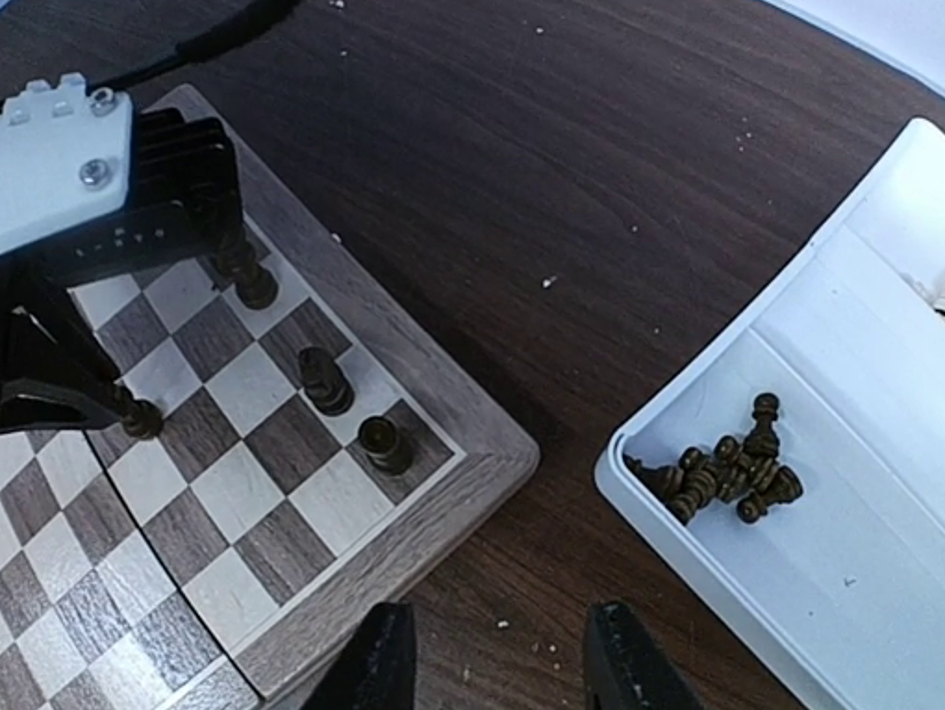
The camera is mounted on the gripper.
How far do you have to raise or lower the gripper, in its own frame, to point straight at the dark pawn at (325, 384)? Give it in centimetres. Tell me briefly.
Move the gripper 2.6 cm down.
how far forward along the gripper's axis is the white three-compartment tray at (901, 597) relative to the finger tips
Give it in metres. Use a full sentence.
In the pointing direction, the distance still to close between the jaws and the white three-compartment tray at (901, 597) is 0.081 m.
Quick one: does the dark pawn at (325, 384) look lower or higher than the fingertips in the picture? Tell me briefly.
The dark pawn at (325, 384) is higher in the picture.
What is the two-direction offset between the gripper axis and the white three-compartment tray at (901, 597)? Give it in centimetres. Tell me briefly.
Move the gripper 18.0 cm right and 12.0 cm down.
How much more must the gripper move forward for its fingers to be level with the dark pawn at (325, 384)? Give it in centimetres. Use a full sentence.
The remaining forward travel before the fingers are even with the dark pawn at (325, 384) is 11.9 cm.
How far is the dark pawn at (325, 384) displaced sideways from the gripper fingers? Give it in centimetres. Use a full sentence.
I need to move sideways to line up with the dark pawn at (325, 384), and the move is 5.9 cm left.
